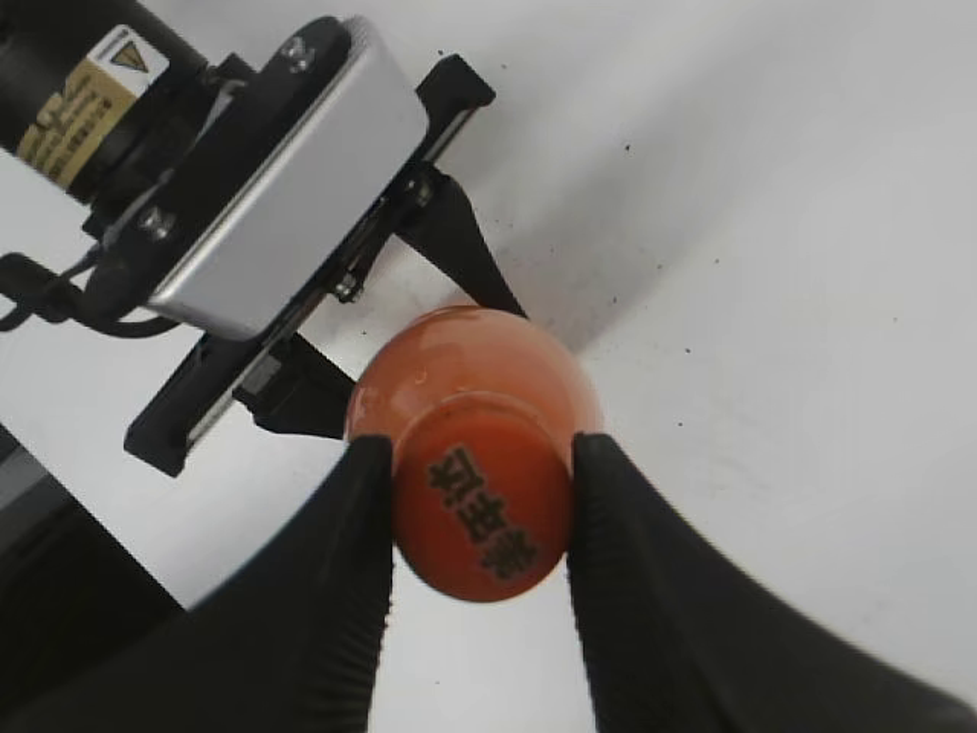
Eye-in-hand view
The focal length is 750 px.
Operator: Figure out the distance from the fingertips to the orange cap at pixel (x=486, y=518). I need it in mm. Leave out the unit.
Robot: 9
